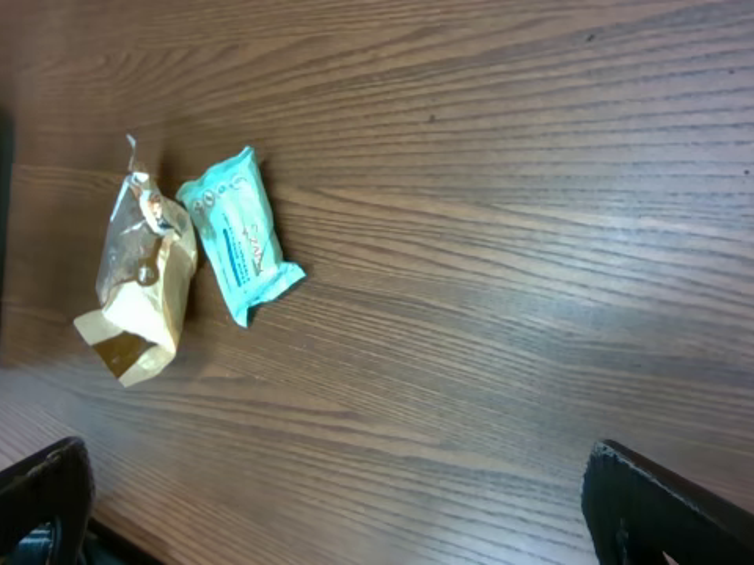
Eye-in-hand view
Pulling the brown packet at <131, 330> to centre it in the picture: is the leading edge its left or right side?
right
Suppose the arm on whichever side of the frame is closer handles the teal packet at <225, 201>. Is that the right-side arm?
no
